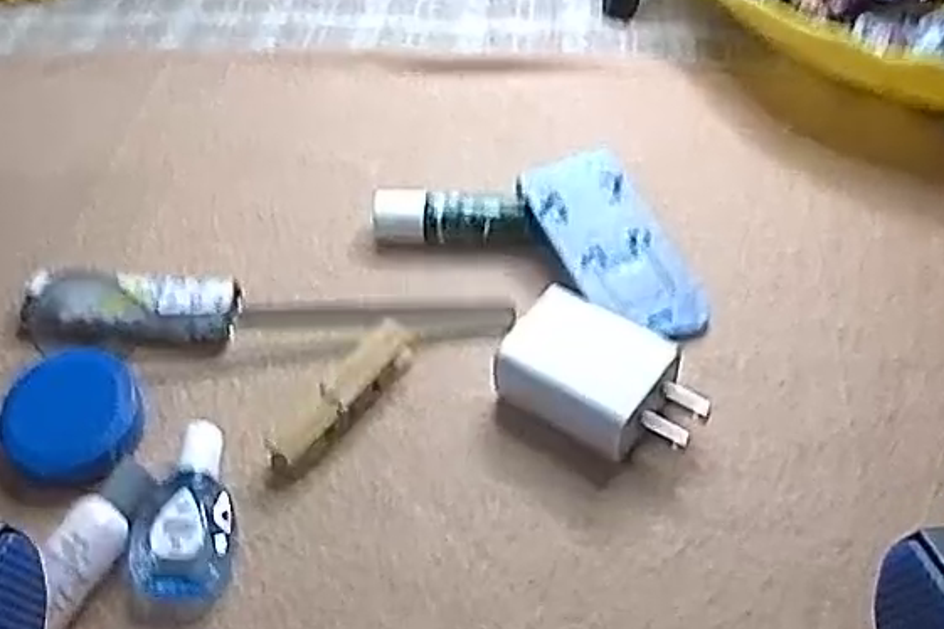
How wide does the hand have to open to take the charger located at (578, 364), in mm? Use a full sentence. For the charger located at (578, 364), the width is 40 mm.
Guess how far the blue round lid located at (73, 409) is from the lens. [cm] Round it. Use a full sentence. The z-distance from the camera to the blue round lid located at (73, 409) is 32 cm.
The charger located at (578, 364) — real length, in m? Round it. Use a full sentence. The length of the charger located at (578, 364) is about 0.07 m.
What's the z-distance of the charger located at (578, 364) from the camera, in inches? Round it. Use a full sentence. From the lens, the charger located at (578, 364) is about 12 in away.
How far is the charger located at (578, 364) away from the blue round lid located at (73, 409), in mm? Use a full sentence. Going straight from the charger located at (578, 364) to the blue round lid located at (73, 409) covers 162 mm.
